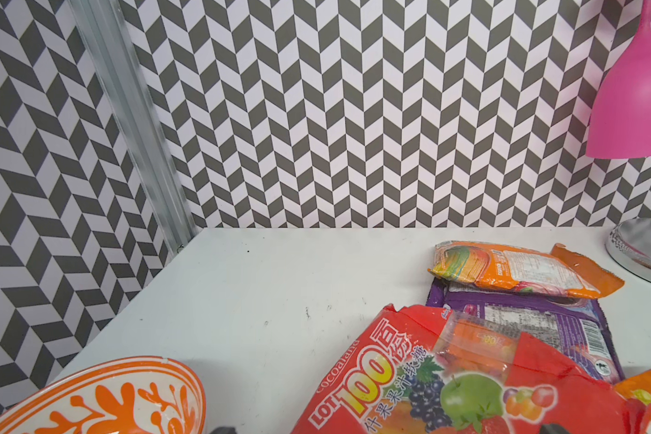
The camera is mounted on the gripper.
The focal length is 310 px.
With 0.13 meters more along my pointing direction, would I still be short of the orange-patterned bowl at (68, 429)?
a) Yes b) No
b
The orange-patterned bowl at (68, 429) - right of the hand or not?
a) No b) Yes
a
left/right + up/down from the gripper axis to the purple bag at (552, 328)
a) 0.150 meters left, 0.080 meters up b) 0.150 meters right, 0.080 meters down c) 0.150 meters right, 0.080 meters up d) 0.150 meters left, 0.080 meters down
b
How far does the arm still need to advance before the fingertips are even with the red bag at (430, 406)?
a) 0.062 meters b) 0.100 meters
a
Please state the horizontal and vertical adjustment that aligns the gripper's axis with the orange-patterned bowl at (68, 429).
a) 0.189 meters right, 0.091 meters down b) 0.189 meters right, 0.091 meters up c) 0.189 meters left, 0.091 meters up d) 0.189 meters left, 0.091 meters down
d
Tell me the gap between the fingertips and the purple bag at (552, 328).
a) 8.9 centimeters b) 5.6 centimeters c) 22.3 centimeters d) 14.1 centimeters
c
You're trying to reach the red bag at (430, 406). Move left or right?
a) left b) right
b
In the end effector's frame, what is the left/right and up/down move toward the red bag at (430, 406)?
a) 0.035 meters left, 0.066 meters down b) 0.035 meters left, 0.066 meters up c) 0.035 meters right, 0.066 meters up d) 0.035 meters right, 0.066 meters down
d
